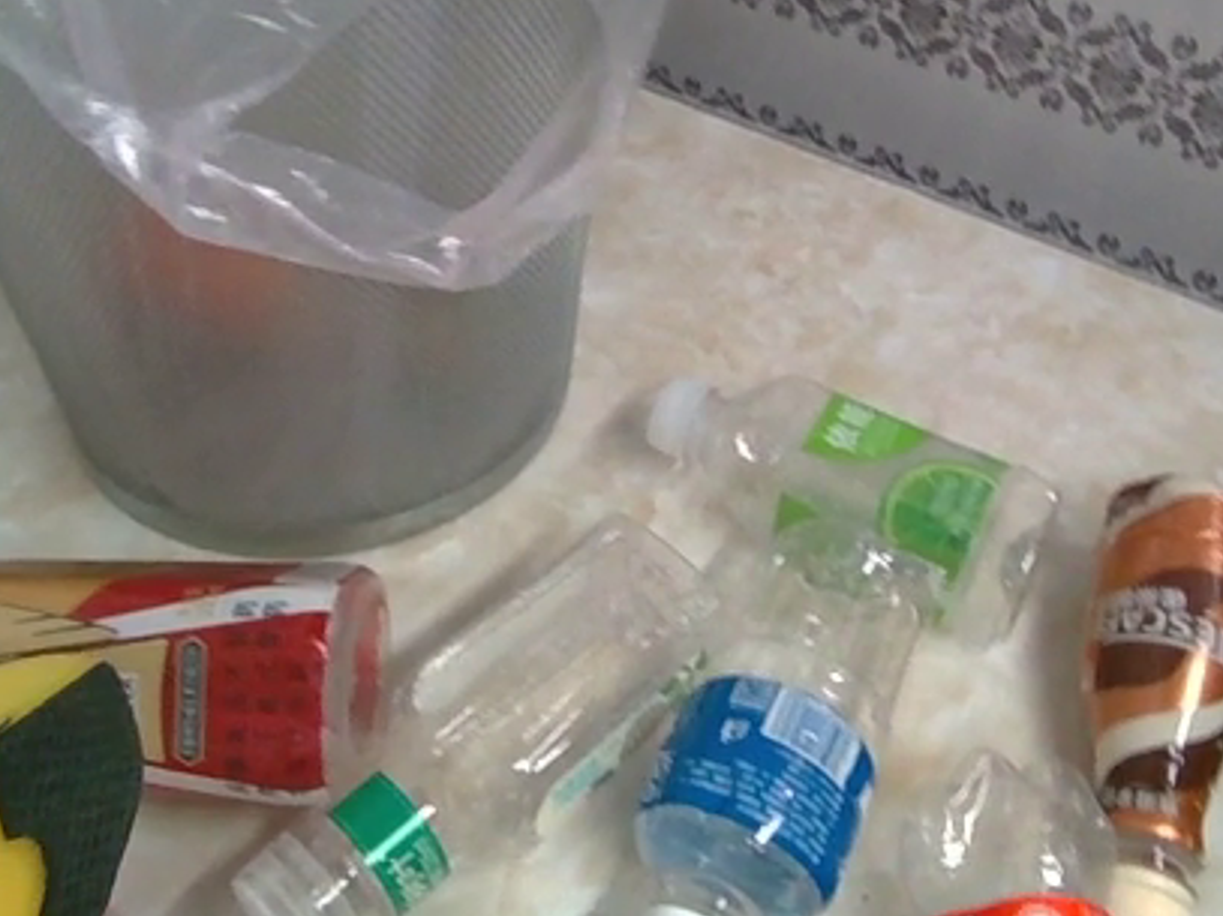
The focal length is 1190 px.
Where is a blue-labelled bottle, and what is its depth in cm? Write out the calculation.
Position in the image: (761, 788)
Edge pixels: (668, 739), (864, 815)
Apparent size = √((864 − 668)² + (815 − 739)²) = 210 px
Real size ≈ 6.2 cm
Depth = focal length × real size ÷ apparent size = 1190 × 6.2 ÷ 210 = 35.1 cm
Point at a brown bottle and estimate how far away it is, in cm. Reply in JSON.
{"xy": [1173, 608], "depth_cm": 40.2}
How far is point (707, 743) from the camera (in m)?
0.346
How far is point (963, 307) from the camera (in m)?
0.609
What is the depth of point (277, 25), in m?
0.290
